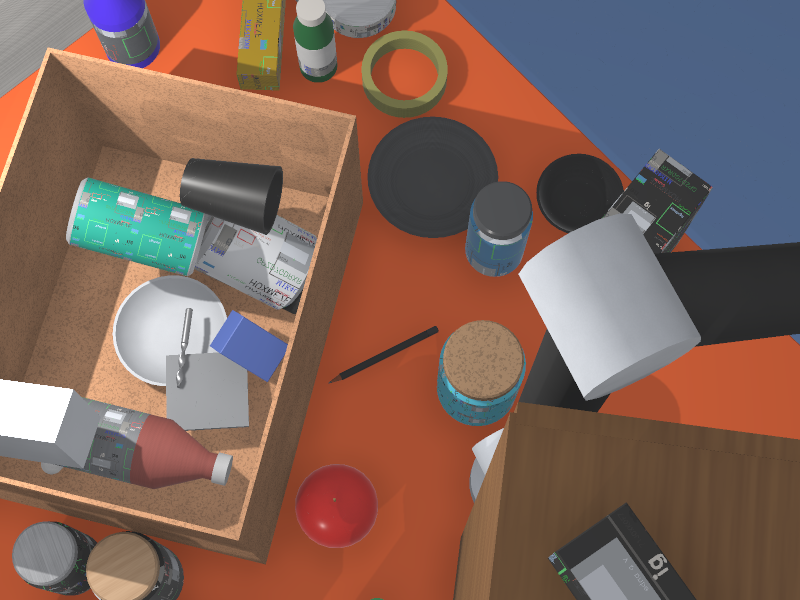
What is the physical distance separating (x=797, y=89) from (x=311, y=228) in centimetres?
121.9

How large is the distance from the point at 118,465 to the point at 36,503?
0.324 feet

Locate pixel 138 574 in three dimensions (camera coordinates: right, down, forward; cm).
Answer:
(-23.5, 24.6, 113.4)

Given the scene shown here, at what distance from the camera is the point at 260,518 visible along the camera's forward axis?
1.157 metres

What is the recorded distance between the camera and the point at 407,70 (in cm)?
142.7

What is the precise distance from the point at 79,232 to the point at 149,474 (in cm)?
23.7

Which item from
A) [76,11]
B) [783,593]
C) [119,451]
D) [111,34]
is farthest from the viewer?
[76,11]

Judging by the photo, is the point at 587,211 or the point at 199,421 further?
the point at 587,211

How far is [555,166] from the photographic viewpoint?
4.485ft

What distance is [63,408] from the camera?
1116 mm

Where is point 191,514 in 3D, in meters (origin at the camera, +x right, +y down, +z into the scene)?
(-0.211, 0.217, 1.280)

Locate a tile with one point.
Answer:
[207,392]

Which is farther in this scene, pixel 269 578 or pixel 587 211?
pixel 587 211

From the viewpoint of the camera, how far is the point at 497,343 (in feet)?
3.955

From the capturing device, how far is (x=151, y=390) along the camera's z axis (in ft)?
4.322

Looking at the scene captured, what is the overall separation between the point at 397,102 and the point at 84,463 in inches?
20.47

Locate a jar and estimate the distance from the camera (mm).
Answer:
[259,260], 1251 mm

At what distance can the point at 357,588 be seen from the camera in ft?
4.138

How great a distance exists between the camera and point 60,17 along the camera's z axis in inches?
61.39
